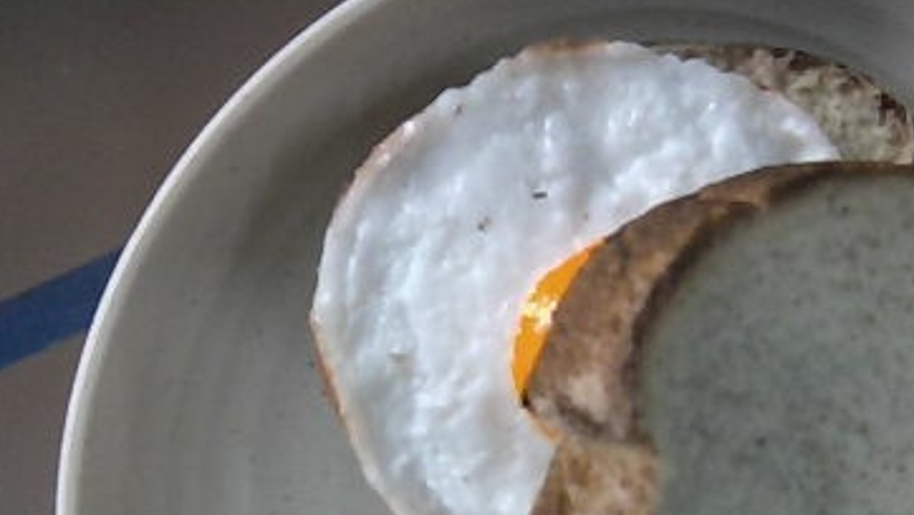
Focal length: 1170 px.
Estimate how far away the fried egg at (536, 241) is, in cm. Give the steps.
Physical size ≈ 8.0 cm
Opposite edges: (362, 467), (679, 58)
Apparent size = sqrt((679 - 362)^2 + (467 - 58)^2) = 517 px
Depth = focal length * physical size / apparent size = 1170 * 8.0 / 517 = 18.1 cm
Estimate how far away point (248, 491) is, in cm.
19.7
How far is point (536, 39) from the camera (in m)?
0.185
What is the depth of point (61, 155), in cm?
18.8
